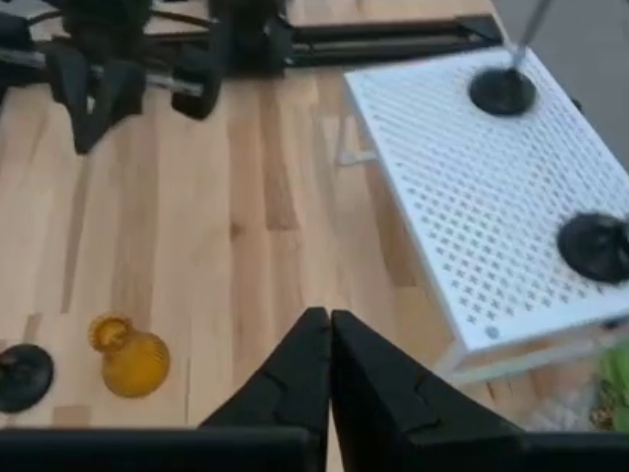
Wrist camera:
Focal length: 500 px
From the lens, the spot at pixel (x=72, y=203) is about 596 mm away.
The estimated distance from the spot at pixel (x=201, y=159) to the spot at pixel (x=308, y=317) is 582 mm.
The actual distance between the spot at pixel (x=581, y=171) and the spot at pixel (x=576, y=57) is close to 2027 mm.
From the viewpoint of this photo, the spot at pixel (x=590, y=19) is 2328 mm away.
